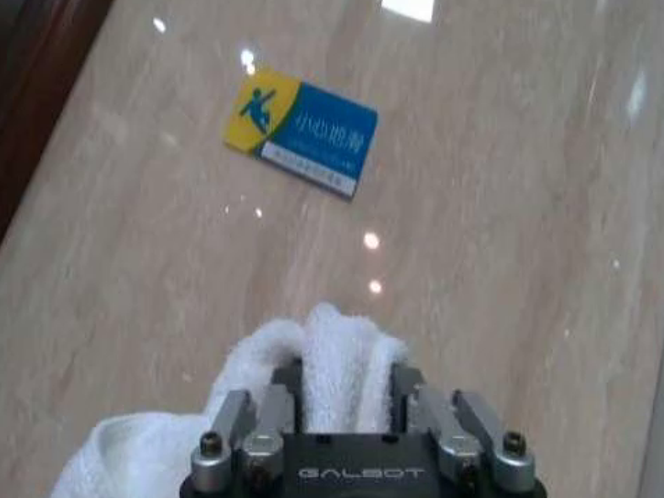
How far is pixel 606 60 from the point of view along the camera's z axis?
0.348m

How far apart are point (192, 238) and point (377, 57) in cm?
18.8

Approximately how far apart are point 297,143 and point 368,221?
76mm

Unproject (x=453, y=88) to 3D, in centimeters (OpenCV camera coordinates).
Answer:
(9.6, -9.6, 35.7)

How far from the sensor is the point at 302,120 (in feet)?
1.199

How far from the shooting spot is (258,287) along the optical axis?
1.118 feet

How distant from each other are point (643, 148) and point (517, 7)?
0.127 metres

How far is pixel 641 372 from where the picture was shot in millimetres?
294

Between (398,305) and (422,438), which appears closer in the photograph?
(422,438)

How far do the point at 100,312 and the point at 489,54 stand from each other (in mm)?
347

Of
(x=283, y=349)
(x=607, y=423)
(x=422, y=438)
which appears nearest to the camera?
(x=422, y=438)

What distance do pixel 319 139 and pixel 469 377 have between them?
175 mm

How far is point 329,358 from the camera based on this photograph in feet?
0.677

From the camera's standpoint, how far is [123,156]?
0.382 metres

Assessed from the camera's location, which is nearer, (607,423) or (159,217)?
(607,423)

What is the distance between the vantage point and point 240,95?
377 millimetres

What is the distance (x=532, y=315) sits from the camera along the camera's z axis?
1.020 ft

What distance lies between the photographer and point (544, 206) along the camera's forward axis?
32.7cm

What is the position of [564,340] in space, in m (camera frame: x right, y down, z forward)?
(0.156, 0.046, 0.304)

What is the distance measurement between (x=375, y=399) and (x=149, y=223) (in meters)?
0.246

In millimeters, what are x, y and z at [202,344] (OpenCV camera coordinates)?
(-98, 54, 336)

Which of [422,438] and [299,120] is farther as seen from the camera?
[299,120]

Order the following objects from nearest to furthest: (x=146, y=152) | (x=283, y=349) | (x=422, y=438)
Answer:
1. (x=422, y=438)
2. (x=283, y=349)
3. (x=146, y=152)
